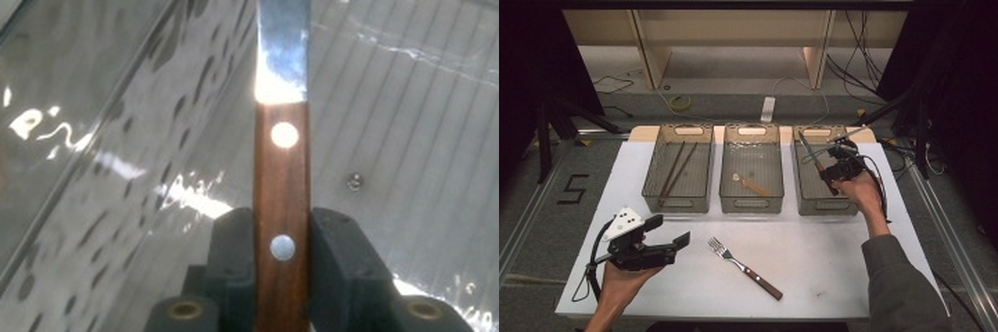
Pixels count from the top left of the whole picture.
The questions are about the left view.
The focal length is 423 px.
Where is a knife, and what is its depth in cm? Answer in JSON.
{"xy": [280, 164], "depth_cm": 8.8}
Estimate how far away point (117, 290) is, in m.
0.179
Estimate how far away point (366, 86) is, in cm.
20.3
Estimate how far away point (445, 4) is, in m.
0.213
